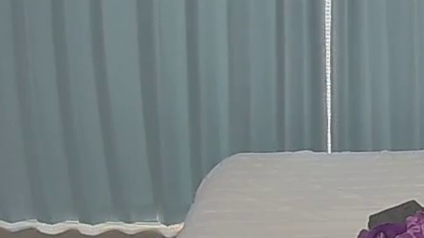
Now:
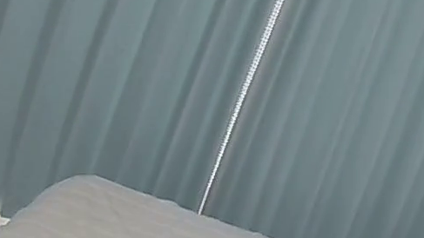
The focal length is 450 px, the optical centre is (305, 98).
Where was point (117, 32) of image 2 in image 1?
[204, 38]
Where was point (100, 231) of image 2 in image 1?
[269, 180]
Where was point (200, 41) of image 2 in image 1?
[275, 17]
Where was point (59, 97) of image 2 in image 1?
[177, 109]
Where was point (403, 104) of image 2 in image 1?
out of view
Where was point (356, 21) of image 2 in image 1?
out of view
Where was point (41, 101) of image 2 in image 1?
[163, 118]
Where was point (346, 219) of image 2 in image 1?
out of view
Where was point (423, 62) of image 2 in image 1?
out of view
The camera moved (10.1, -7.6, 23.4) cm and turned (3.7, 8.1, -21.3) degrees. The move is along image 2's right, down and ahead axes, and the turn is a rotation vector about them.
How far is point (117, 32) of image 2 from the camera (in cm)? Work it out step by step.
Match in image 1: (204, 38)
Lens distortion: too large to triangulate
Depth ~ 147.7 cm
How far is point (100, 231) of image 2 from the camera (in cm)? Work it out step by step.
Match in image 1: (269, 180)
Lens distortion: too large to triangulate
Depth ~ 90.8 cm
